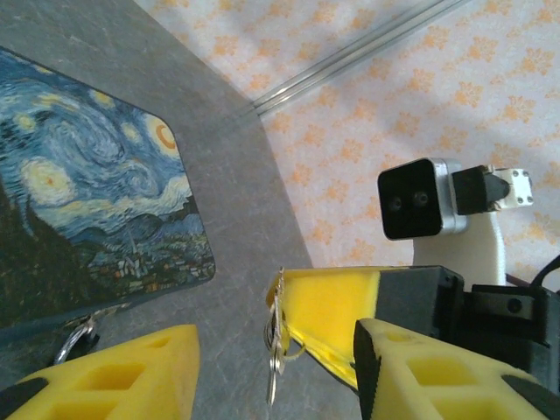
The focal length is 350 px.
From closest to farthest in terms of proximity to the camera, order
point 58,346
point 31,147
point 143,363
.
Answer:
point 143,363 < point 31,147 < point 58,346

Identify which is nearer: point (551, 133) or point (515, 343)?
point (515, 343)

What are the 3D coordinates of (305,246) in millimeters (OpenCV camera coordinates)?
(64, 76, 735)

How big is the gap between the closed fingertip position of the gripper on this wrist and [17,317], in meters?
0.10

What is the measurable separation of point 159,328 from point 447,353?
250 millimetres

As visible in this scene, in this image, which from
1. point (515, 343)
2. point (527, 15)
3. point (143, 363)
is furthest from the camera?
point (527, 15)

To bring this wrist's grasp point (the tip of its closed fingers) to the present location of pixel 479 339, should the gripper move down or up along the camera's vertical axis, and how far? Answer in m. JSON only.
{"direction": "down", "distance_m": 0.018}

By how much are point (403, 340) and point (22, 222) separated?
0.14 m

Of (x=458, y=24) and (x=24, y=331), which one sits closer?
(x=24, y=331)

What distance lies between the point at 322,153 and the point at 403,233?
600 millimetres

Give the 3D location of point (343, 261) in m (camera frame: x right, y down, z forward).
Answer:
(0.142, 0.105, 0.721)

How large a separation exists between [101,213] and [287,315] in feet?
0.35

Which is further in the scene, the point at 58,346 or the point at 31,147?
the point at 58,346

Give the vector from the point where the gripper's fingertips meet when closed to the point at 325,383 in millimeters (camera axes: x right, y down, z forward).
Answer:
(73, 225, 421)

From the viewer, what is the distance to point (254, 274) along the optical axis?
0.46 m

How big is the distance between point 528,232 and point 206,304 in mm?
575

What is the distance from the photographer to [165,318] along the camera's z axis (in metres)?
0.28

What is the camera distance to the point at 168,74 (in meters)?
0.47

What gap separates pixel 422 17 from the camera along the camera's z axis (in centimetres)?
69.8

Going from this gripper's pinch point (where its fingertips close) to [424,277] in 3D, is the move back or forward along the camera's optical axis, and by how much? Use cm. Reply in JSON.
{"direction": "forward", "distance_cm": 4.4}

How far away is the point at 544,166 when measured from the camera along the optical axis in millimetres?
601

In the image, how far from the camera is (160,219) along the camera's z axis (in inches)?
8.26

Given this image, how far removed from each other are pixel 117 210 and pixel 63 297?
0.06 m

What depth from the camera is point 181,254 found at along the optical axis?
0.704 ft

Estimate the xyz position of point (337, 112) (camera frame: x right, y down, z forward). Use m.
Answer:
(0.138, -0.221, 0.772)

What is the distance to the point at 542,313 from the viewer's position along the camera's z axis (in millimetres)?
132

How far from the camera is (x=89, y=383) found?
0.216 ft
